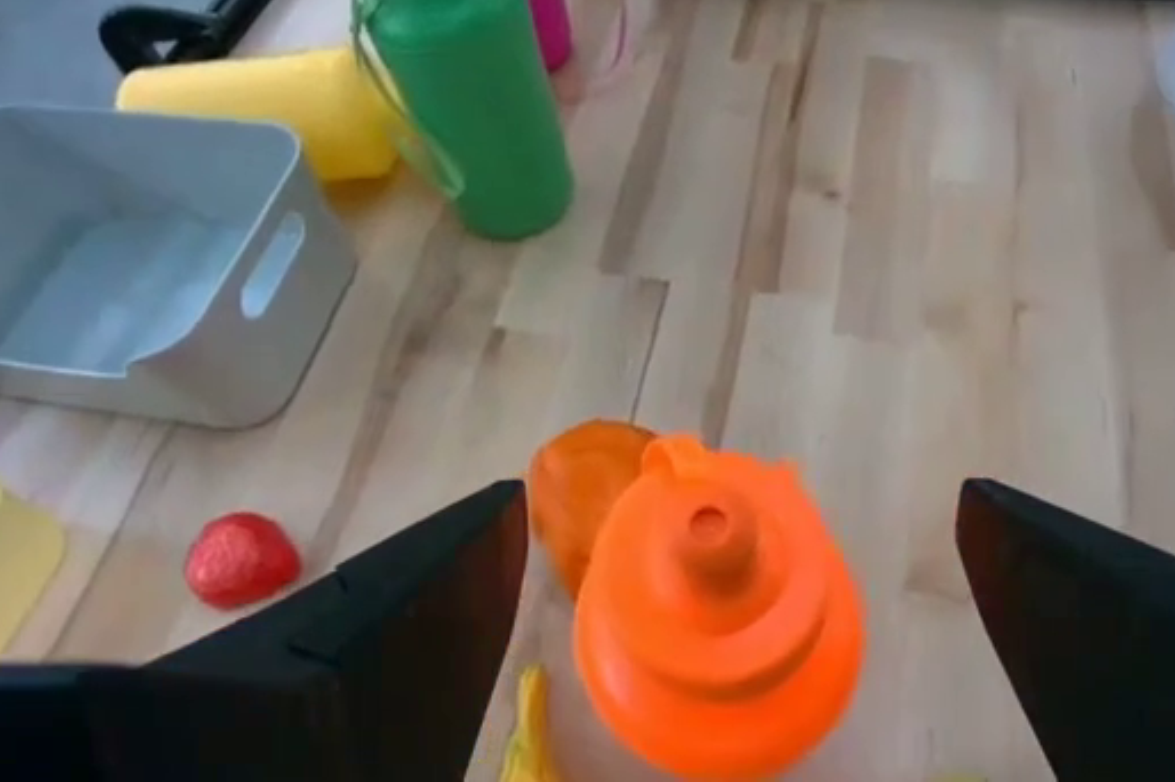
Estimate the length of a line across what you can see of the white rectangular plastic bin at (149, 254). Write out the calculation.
Actual size ~ 15.1 cm
Edges: (131, 412), (155, 118)
Size in the image = sqrt((155 - 131)**2 + (412 - 118)**2) = 295 px
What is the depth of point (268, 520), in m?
0.332
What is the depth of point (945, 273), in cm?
38.7
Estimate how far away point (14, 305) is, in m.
0.404
